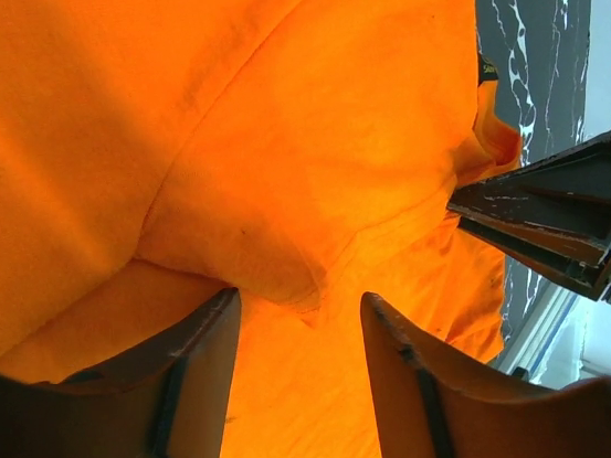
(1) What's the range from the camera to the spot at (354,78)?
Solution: 15.7 centimeters
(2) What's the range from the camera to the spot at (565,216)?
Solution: 20.2 centimeters
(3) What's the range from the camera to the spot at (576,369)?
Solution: 61.8 centimeters
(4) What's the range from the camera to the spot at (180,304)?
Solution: 13.5 centimeters
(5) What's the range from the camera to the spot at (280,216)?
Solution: 15.1 centimeters
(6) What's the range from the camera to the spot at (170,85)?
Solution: 11.2 centimeters
